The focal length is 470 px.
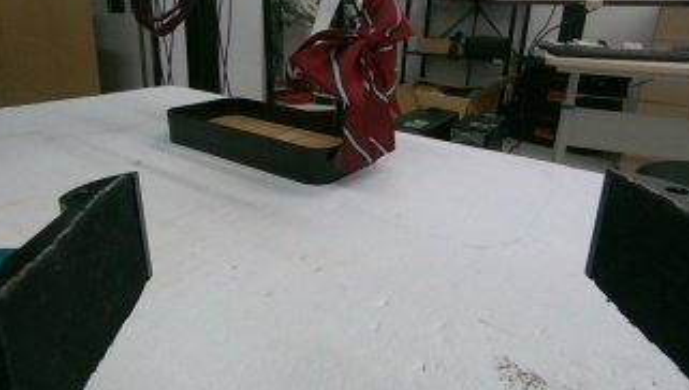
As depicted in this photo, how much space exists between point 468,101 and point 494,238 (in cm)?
237.1

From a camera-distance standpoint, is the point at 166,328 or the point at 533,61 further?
the point at 533,61

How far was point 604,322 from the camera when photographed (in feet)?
0.73

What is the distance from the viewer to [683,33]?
2.03 meters

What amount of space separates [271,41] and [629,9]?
2.80m

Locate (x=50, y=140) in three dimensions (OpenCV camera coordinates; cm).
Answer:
(-28.7, -5.3, 43.5)

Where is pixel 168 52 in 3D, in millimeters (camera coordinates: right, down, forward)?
(-573, -465, 1464)

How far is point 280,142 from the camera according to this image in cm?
36.1

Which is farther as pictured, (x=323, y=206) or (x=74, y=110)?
(x=74, y=110)

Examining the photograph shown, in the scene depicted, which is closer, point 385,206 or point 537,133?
point 385,206

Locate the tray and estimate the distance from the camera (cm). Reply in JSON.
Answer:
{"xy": [250, 140], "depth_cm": 38.1}

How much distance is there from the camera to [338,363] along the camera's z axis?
0.616ft

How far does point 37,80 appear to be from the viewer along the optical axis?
67.73 inches

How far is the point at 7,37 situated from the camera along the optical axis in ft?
5.25

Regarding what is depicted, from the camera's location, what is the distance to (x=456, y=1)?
3093mm

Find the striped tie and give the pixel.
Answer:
(357, 76)

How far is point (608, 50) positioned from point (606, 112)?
33.1 cm

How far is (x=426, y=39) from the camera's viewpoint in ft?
10.06

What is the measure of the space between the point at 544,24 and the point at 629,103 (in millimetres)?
822
